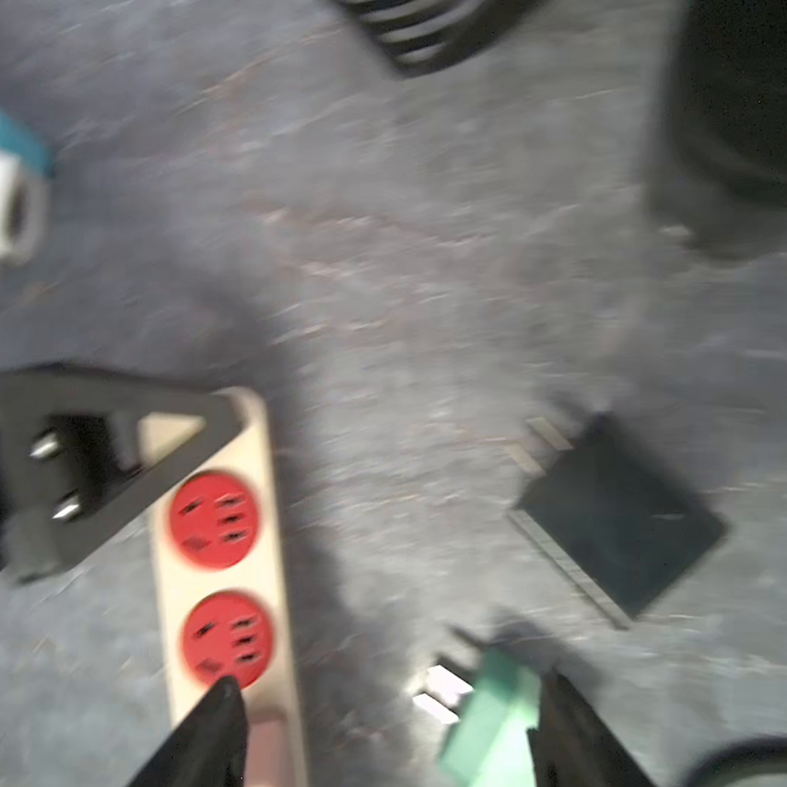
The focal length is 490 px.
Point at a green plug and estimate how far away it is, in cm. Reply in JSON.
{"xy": [494, 731], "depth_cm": 17.2}
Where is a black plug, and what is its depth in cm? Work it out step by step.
Location: (623, 516)
Opposite edges: (546, 560), (653, 452)
Apparent size = sqrt((653 - 546)^2 + (560 - 452)^2) = 152 px
Actual size ≈ 4.7 cm
Distance from the camera = focal length * actual size / apparent size = 490 * 4.7 / 152 = 15.2 cm
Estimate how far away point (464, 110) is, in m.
0.202
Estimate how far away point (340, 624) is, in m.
0.220
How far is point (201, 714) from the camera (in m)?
0.083
